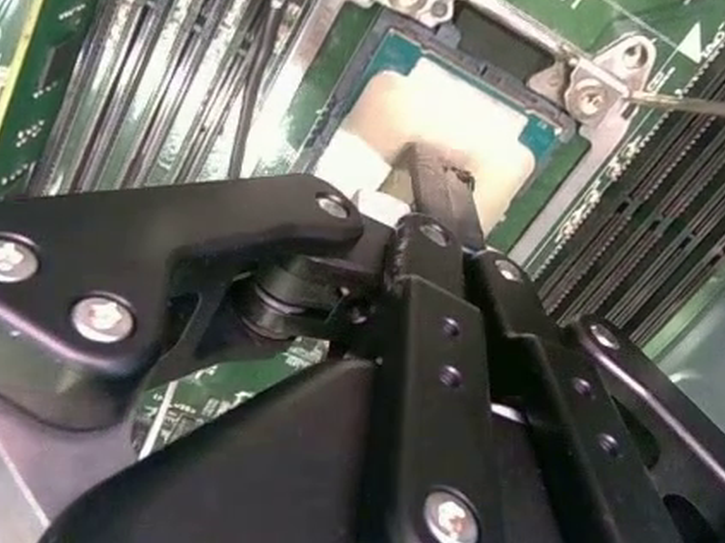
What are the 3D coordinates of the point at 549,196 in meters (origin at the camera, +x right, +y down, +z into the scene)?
(0.046, -0.019, 0.165)

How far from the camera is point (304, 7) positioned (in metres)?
0.140

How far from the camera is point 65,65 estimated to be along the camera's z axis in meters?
0.137

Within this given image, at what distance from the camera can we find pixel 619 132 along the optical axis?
6.10 inches

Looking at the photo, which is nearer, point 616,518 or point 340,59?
point 616,518

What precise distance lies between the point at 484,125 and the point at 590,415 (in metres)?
0.078

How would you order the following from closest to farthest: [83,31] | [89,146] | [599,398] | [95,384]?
[95,384]
[599,398]
[83,31]
[89,146]

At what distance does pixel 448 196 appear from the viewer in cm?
14.2

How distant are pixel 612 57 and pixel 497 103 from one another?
0.028 m

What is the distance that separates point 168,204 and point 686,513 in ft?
0.287

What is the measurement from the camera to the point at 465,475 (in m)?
0.069

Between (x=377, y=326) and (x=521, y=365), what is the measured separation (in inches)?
0.89

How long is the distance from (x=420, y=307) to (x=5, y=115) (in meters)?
0.084

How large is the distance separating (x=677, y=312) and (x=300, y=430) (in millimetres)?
143

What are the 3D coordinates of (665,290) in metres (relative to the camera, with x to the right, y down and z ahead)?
(0.081, 0.005, 0.179)

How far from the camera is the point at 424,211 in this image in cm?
13.4

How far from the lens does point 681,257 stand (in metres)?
0.173

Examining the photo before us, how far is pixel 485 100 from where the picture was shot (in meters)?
0.146

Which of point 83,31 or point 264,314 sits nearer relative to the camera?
point 264,314

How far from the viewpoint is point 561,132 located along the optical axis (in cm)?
15.2

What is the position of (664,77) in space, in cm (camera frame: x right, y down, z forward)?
(6.9, -4.4, 14.9)

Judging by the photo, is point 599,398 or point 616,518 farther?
point 599,398

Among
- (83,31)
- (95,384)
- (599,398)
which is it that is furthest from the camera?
(83,31)
